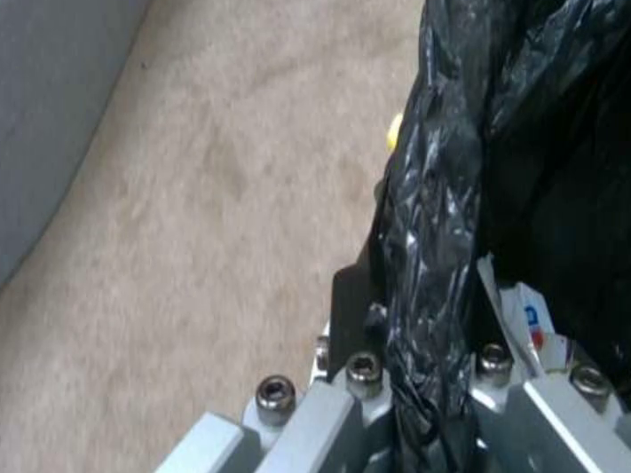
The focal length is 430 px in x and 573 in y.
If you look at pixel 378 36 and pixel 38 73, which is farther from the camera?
pixel 378 36

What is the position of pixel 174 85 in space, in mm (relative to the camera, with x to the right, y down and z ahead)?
(-207, -167, 661)

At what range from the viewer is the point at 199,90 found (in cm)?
64.6

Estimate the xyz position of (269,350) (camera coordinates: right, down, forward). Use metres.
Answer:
(-0.044, 0.085, 0.424)

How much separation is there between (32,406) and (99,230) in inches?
6.66

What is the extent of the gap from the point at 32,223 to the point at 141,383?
0.227m

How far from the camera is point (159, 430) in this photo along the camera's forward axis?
40.5 centimetres

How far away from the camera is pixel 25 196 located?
0.516 m

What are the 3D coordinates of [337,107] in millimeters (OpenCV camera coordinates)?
(31, -127, 582)

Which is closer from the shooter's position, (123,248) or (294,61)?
(123,248)

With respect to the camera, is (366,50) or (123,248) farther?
(366,50)

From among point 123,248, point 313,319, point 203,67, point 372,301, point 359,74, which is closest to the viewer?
point 372,301

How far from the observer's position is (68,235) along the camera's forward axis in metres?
0.542

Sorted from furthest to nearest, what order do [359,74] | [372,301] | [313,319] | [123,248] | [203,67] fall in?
[203,67] > [359,74] > [123,248] > [313,319] > [372,301]

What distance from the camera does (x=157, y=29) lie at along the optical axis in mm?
741

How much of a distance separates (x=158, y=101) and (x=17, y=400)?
0.347m

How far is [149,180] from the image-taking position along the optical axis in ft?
1.868

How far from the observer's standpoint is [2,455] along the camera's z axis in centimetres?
41.5

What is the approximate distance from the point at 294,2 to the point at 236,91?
181 mm

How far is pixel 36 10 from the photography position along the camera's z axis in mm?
518

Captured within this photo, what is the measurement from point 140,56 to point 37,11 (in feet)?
0.639

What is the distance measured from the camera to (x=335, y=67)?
2.053ft

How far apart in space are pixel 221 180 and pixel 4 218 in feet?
0.775
